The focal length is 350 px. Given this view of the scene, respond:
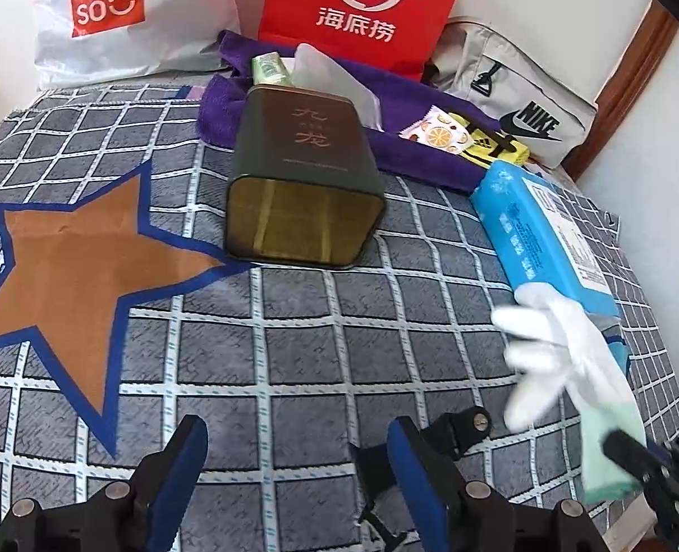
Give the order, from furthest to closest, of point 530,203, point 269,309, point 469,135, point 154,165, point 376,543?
point 469,135 → point 530,203 → point 154,165 → point 269,309 → point 376,543

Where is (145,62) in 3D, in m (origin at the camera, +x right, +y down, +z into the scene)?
(-0.198, -0.248, 0.284)

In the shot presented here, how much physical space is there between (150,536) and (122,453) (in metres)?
0.084

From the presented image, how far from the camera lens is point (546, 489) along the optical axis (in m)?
0.168

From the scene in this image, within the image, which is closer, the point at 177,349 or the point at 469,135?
the point at 177,349

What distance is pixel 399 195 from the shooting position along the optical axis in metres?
0.282

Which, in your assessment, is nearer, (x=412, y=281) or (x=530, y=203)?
(x=412, y=281)

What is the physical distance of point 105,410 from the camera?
12.0cm

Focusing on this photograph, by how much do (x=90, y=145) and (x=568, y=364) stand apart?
37.9 cm

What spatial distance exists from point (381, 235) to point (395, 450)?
173 mm

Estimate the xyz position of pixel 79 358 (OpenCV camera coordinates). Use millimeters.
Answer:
(-124, 35, 128)

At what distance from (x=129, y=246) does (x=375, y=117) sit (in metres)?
0.264

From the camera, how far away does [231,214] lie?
0.550 feet

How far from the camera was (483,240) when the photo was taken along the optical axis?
291 mm

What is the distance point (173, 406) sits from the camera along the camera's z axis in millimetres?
132

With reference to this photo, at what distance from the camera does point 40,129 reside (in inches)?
8.29

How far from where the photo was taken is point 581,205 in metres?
0.500

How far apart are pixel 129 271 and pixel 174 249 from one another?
0.029 meters

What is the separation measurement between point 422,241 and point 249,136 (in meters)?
0.144

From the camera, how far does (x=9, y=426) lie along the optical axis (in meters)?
0.094

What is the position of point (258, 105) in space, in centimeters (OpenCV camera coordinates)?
(-4.7, -10.9, 19.6)

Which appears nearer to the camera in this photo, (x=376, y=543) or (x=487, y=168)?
(x=376, y=543)

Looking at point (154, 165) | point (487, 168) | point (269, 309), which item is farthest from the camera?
point (487, 168)
